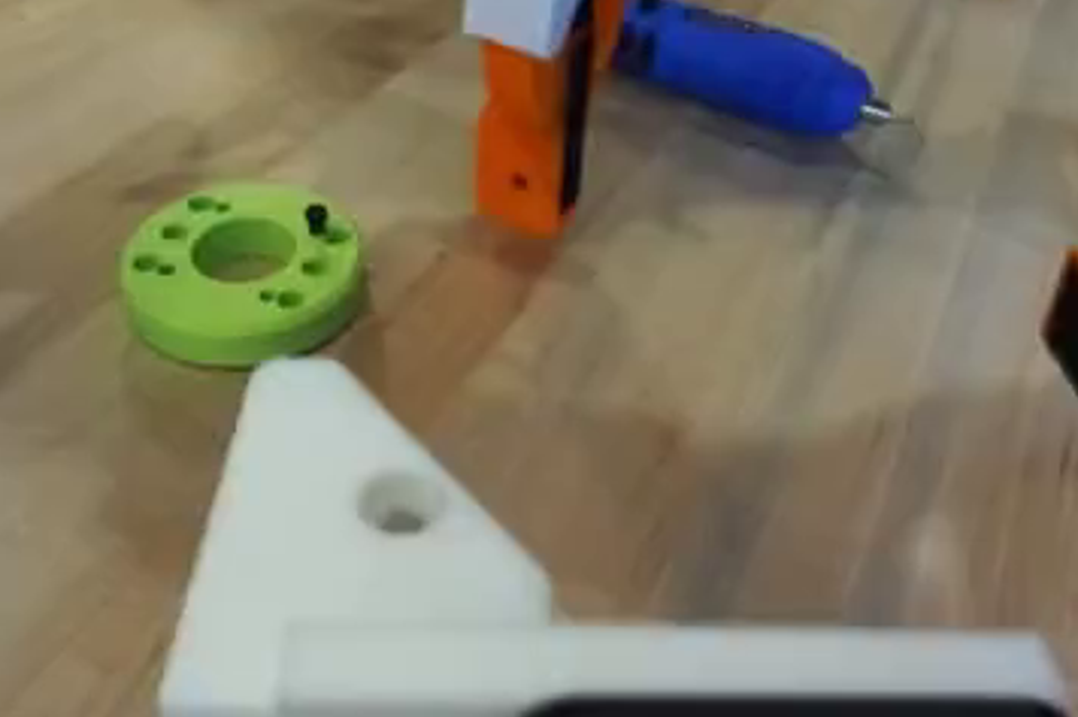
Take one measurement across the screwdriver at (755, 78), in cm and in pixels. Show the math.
Real size ≈ 4.3 cm
Edges: (744, 116), (770, 29)
Size in pixels = sqrt((770 - 744)^2 + (116 - 29)^2) = 91 px
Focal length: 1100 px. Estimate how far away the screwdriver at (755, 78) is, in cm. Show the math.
Depth = focal length * real size / size in pixels = 1100 * 4.3 / 91 = 52.0 cm
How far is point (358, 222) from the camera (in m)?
0.46
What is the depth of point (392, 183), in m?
0.49
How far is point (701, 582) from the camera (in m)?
0.34
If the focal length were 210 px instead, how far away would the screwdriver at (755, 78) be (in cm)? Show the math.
Depth = focal length * real size / size in pixels = 210 * 4.3 / 91 = 9.9 cm
